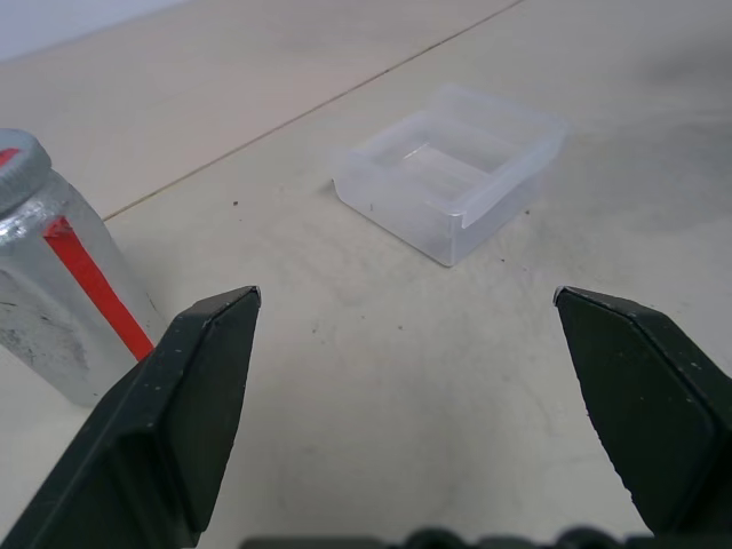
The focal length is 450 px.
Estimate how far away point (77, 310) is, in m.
0.166
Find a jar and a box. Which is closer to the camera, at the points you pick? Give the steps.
Jar: pixel (57, 286), depth ≈ 15.8 cm
Box: pixel (452, 172), depth ≈ 28.9 cm
Depths: 15.8 < 28.9
Answer: jar
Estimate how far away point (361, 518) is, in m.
0.160
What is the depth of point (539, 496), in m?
0.160
